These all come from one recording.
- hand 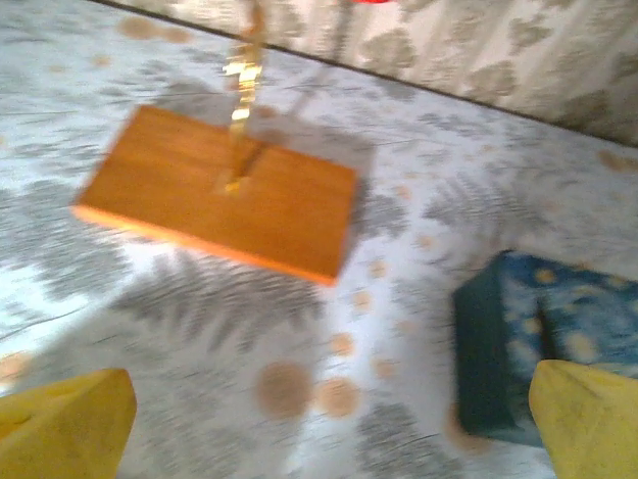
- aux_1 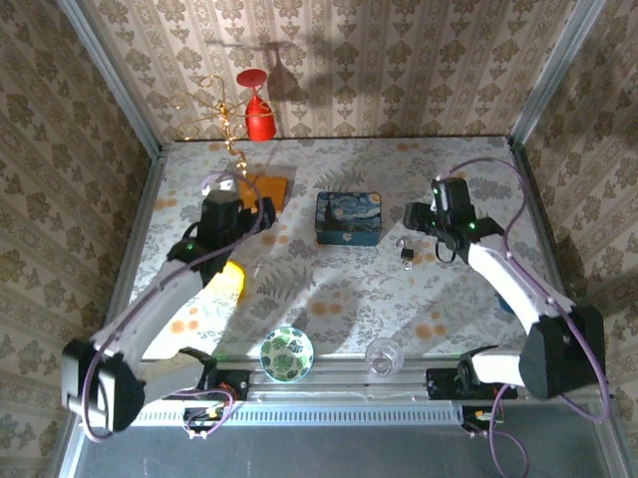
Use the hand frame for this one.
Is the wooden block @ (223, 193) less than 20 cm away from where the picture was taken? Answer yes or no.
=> No.
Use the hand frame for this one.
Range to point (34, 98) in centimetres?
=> 36.1
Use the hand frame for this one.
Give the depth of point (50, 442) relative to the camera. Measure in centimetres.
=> 6.8
